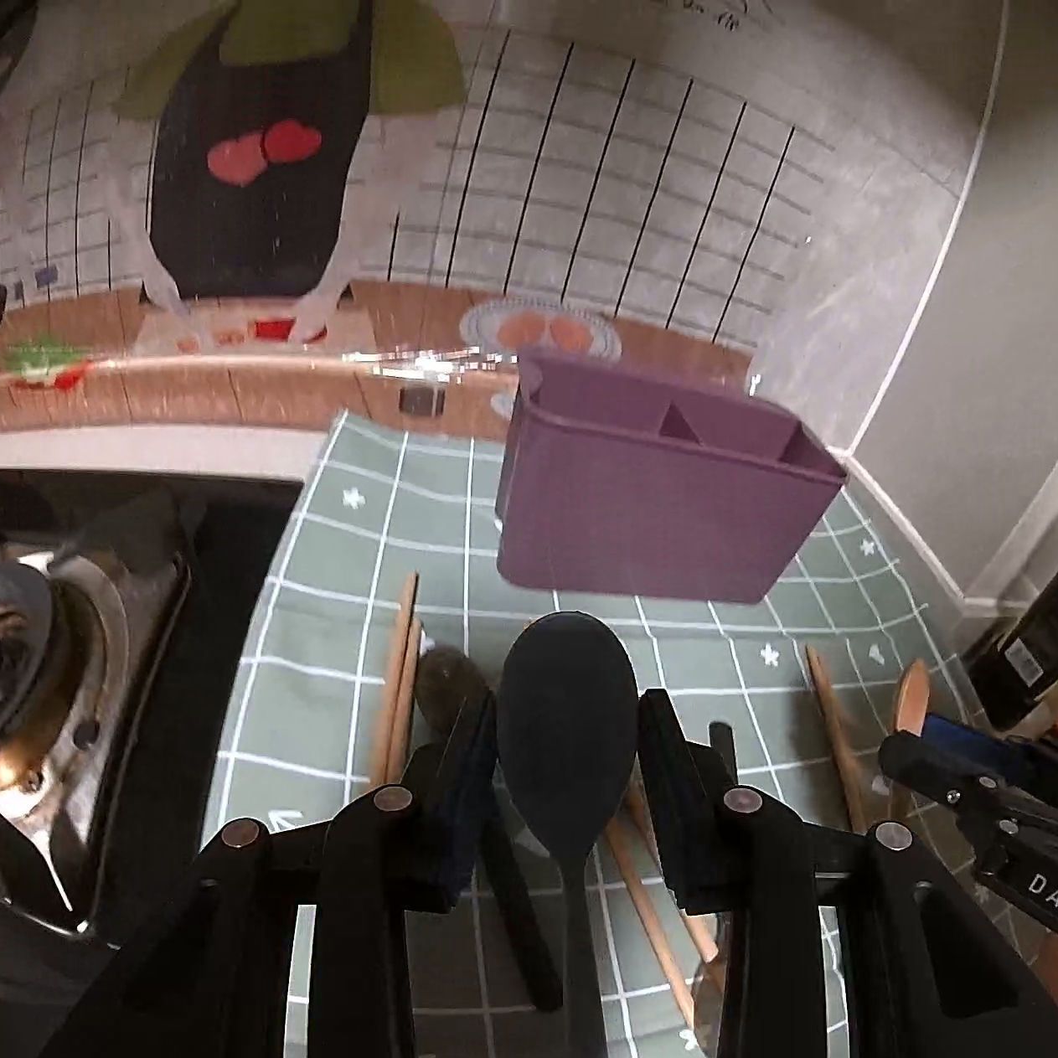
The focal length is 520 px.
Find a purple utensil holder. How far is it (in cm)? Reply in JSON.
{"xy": [639, 482], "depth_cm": 24.2}
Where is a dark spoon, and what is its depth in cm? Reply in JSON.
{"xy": [565, 689], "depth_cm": 10.9}
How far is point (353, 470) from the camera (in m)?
0.31
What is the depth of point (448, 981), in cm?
13.3
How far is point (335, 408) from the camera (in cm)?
34.2
